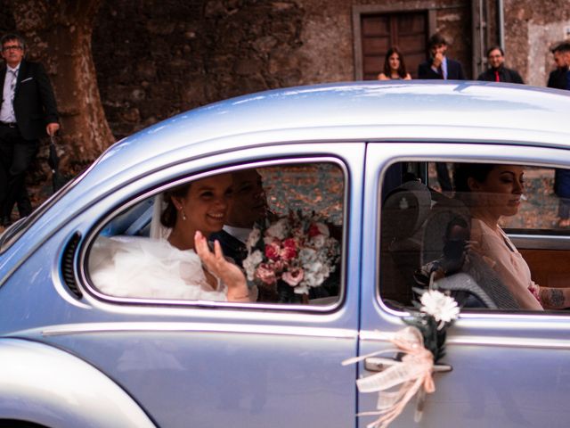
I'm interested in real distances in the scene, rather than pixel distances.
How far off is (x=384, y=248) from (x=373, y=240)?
0.21 ft

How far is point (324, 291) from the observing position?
2869 mm

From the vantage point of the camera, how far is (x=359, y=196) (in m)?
2.70

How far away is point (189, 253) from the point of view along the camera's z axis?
3066mm

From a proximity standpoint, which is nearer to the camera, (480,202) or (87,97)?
(480,202)

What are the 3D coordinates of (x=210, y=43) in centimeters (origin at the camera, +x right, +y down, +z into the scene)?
(-125, -286, 1582)

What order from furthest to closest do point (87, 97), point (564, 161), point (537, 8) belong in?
point (537, 8)
point (87, 97)
point (564, 161)

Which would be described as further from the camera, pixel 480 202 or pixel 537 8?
pixel 537 8

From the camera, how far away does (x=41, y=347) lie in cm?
280

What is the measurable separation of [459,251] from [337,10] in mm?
13027

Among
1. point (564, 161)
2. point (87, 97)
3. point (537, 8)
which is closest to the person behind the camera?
point (564, 161)

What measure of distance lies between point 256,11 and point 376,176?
43.6 feet

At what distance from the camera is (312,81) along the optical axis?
15484 millimetres

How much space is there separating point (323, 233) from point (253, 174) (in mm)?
300

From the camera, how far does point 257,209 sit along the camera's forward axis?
3.13 m

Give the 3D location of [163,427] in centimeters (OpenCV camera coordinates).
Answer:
(-36, 63, 278)

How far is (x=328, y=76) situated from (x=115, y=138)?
12.1 feet

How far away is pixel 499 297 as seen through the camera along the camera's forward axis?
2957mm

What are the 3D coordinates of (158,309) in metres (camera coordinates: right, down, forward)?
(-0.37, 0.28, 2.80)

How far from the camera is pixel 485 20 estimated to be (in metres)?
15.1

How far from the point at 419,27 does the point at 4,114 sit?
28.1 feet

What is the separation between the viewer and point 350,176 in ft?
8.92
